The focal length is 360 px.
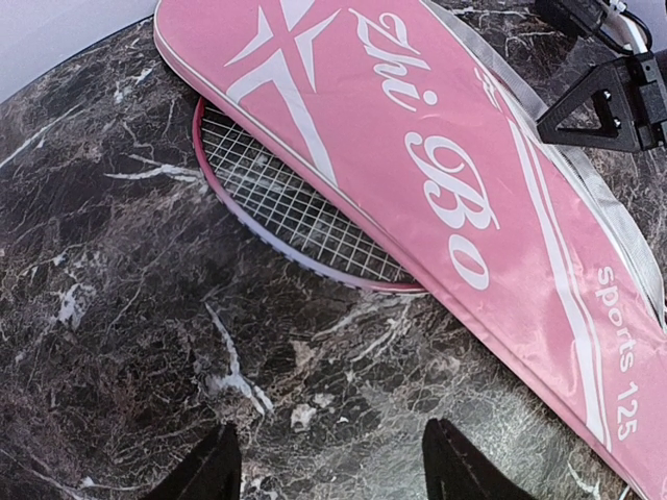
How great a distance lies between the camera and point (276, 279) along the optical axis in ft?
0.68

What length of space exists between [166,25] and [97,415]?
29.8 cm

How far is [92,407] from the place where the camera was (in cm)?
16.9

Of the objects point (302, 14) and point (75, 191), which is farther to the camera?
point (302, 14)

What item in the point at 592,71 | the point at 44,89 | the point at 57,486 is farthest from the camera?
the point at 44,89

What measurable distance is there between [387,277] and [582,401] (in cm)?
15.1

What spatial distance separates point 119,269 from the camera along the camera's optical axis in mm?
198

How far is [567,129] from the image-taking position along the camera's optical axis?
0.717 feet

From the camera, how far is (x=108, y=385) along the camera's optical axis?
0.17m

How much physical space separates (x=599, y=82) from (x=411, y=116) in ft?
0.47

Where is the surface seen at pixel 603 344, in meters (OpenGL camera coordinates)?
(0.181, -0.060, -0.177)

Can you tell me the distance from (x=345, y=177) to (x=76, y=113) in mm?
234

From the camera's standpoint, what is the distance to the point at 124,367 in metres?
0.18

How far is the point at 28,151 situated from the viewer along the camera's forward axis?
219mm

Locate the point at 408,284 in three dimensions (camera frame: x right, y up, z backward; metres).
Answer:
(0.049, -0.020, -0.204)

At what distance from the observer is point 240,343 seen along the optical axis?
0.19m

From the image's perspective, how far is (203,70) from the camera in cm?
21.8

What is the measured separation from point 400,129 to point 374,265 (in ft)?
0.30

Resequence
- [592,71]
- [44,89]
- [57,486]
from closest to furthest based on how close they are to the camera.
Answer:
[57,486]
[592,71]
[44,89]

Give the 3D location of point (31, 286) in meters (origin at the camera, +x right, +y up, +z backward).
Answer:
(-0.200, -0.024, -0.187)

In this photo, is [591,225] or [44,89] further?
[44,89]

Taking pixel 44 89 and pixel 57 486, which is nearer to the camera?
pixel 57 486

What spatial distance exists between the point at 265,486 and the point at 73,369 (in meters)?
0.14
